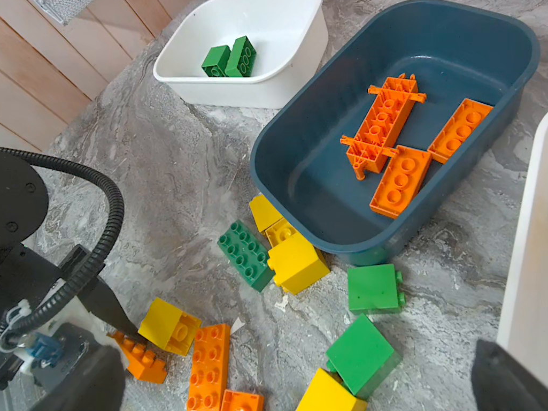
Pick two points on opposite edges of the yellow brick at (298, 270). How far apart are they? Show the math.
True size ≈ 4.2 cm
Opposite edges: (280, 243), (308, 285)
Size in the image = √((308 − 280)² + (285 − 243)²) = 50 px
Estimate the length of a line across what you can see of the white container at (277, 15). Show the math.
True size ≈ 25.3 cm
Opposite edges: (154, 66), (328, 39)
Size in the image = √((328 − 154)² + (66 − 39)²) = 176 px
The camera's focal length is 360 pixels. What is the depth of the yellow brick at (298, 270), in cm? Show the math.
Distance from the camera = focal length × true size ÷ size in the image = 360 × 4.2 ÷ 50 = 30.2 cm
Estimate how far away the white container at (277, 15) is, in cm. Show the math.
Distance from the camera = focal length × true size ÷ size in the image = 360 × 25.3 ÷ 176 = 51.8 cm
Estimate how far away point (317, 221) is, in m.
0.35
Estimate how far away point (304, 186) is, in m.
0.37
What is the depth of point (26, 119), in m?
0.70
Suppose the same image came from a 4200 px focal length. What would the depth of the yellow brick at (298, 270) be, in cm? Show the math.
Distance from the camera = focal length × true size ÷ size in the image = 4200 × 4.2 ÷ 50 = 352.8 cm
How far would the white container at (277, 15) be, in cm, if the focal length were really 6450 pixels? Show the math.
Distance from the camera = focal length × true size ÷ size in the image = 6450 × 25.3 ÷ 176 = 927.2 cm
